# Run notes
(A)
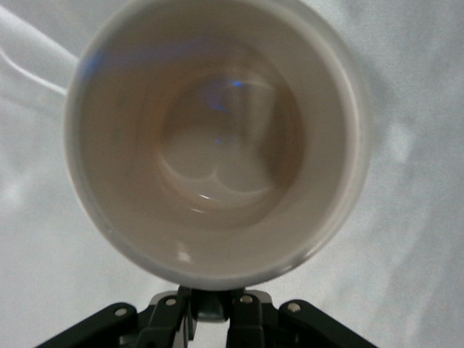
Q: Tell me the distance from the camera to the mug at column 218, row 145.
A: approx. 16.6 centimeters
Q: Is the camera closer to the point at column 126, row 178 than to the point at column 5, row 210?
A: yep
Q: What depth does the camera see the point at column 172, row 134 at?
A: approx. 16.5 centimeters
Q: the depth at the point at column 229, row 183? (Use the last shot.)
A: approx. 16.9 centimeters
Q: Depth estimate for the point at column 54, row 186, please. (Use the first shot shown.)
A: approx. 18.4 centimeters
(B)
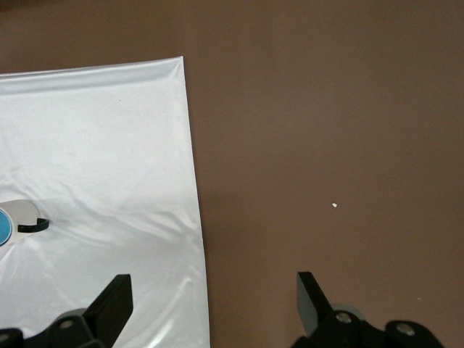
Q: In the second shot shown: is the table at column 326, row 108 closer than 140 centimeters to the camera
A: yep
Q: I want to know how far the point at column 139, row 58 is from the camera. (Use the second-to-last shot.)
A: approx. 11.4 centimeters
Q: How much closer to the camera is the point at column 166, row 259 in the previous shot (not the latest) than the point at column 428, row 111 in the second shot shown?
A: 51.0 centimeters
